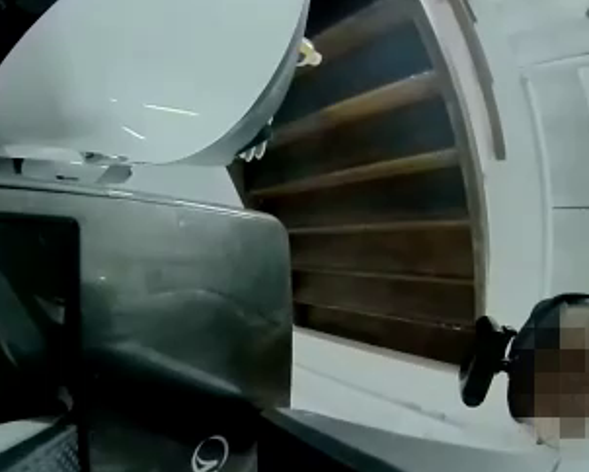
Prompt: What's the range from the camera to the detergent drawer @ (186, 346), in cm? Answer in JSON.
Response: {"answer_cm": 9}

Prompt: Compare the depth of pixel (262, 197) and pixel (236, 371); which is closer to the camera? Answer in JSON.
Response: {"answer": "pixel (236, 371)"}

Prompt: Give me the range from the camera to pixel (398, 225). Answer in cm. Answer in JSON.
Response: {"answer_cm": 138}

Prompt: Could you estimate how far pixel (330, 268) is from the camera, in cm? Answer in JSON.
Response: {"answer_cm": 176}

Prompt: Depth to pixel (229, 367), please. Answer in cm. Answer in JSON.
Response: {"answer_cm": 10}

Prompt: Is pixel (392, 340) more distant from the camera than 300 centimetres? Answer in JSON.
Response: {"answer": false}

